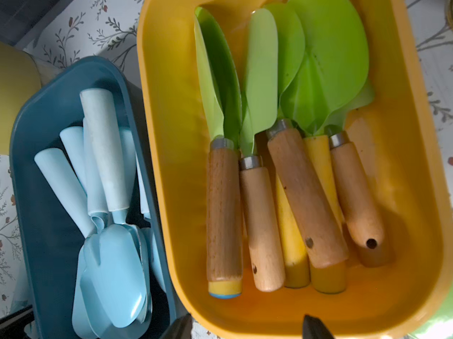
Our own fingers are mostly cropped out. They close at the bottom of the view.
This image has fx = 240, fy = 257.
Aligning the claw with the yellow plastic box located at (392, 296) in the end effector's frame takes 79 millimetres right and 20 millimetres down.
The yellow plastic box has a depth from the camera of 134 millimetres.
